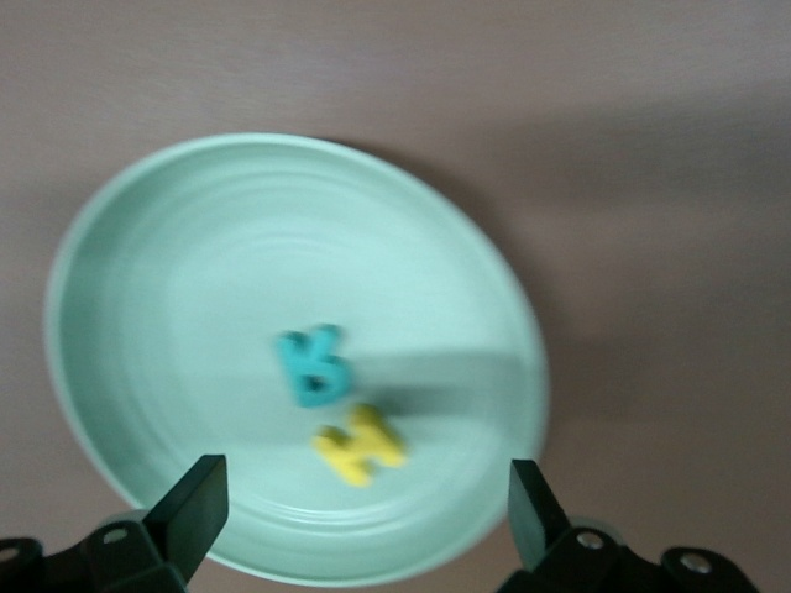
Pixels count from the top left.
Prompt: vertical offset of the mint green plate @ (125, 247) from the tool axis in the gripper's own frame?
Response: Up 8.1 cm.

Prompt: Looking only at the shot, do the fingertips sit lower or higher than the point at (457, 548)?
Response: Higher.

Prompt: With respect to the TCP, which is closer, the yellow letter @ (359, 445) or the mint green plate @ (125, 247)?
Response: The yellow letter.

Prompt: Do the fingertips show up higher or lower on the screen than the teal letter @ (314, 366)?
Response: Lower.

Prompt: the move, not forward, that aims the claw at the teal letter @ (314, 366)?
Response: Left 2.5 cm, up 3.2 cm.

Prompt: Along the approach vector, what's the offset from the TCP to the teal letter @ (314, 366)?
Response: 3.8 cm.

